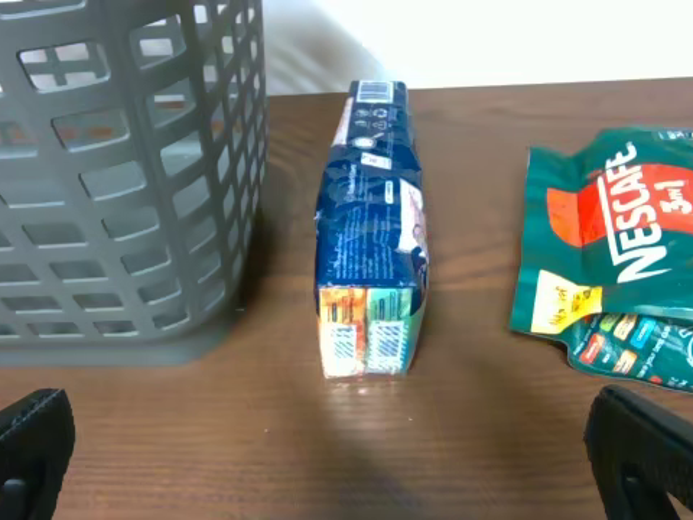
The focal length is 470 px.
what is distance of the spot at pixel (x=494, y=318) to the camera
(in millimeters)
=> 305 millimeters.
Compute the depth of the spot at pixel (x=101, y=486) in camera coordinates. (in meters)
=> 0.23 meters.
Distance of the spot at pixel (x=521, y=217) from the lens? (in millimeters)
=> 383 millimeters.
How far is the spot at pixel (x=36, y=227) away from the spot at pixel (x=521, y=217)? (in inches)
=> 13 inches.
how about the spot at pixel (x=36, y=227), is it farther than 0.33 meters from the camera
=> No.
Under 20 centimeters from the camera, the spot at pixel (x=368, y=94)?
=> No.
